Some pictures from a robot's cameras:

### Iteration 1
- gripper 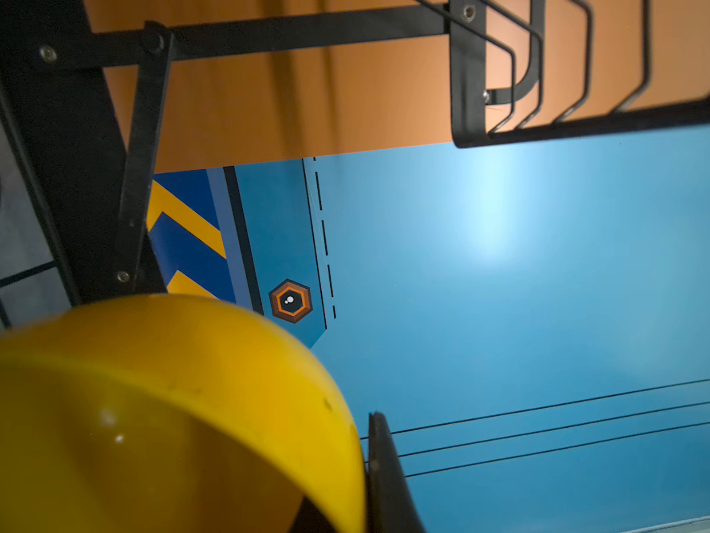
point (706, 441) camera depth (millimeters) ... 434

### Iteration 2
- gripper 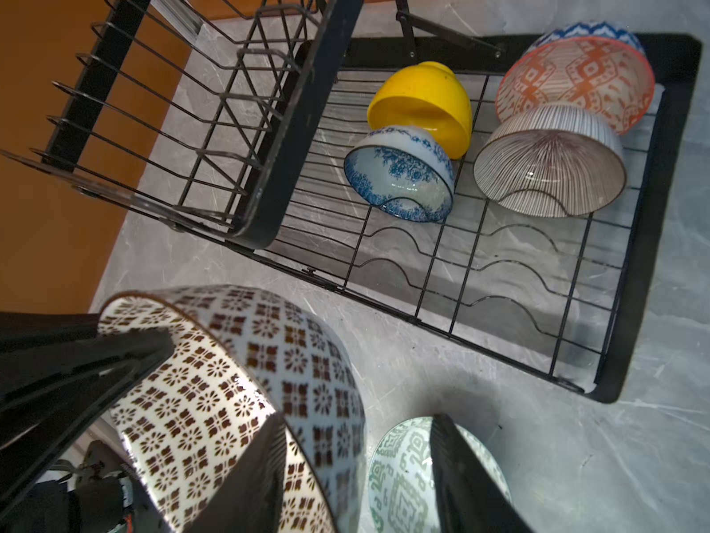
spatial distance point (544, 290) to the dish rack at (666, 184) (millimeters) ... 119
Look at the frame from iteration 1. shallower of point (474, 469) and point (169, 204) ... point (169, 204)
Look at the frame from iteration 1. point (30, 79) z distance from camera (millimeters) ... 134
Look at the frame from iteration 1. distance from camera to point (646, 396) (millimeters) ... 402
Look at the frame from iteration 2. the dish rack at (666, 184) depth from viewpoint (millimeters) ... 216
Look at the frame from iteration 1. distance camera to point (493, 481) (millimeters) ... 425
